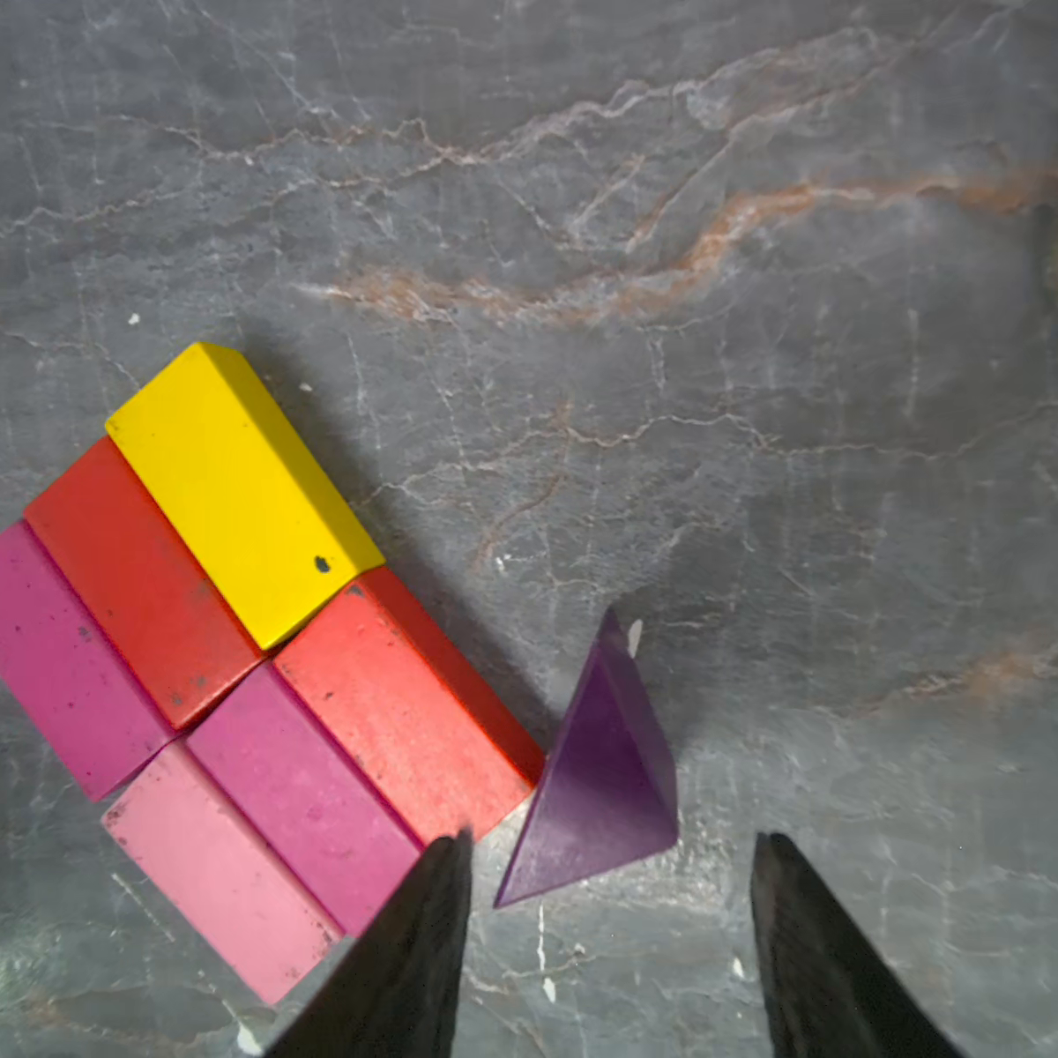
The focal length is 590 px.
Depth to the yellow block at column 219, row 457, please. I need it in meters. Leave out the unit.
0.134
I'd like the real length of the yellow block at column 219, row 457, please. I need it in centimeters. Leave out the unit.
6.0
